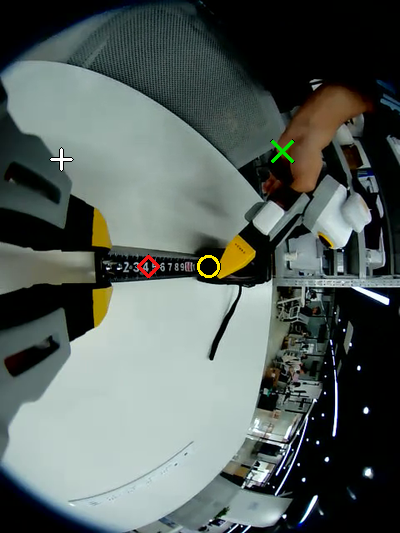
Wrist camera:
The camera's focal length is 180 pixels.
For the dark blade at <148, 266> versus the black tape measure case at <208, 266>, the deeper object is the black tape measure case.
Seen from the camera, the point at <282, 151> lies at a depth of 154 millimetres.
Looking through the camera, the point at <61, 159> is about 91 millimetres away.
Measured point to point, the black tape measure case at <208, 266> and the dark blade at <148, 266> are 82 millimetres apart.
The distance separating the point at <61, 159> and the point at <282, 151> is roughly 228 millimetres.
